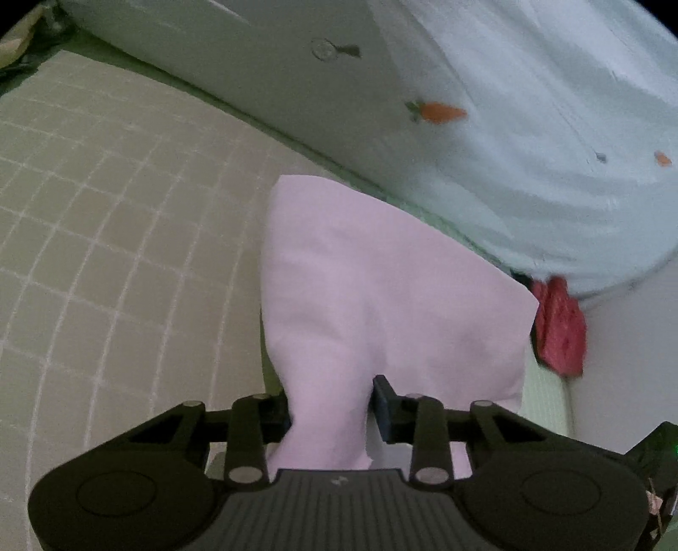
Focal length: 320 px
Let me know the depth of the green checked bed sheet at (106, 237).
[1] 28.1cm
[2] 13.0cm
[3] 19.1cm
[3]
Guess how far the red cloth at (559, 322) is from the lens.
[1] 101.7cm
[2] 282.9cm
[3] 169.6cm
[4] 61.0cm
[4]
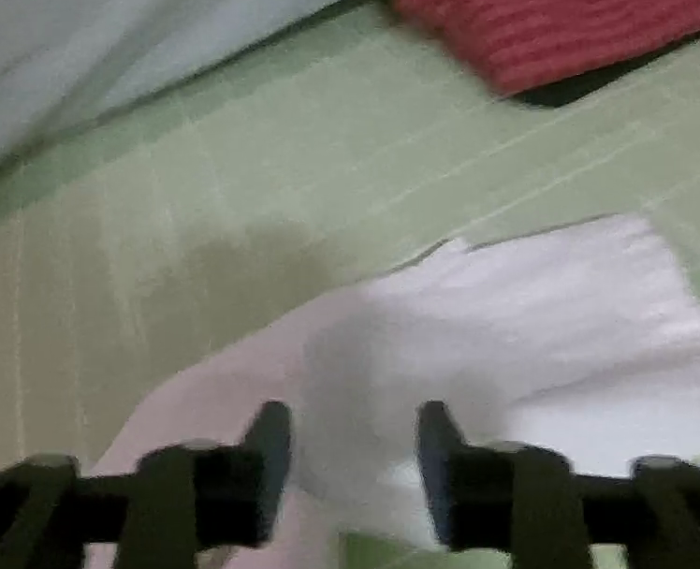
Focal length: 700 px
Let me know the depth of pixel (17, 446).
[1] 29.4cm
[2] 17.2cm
[1]
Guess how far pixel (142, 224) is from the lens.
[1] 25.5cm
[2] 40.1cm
[2]
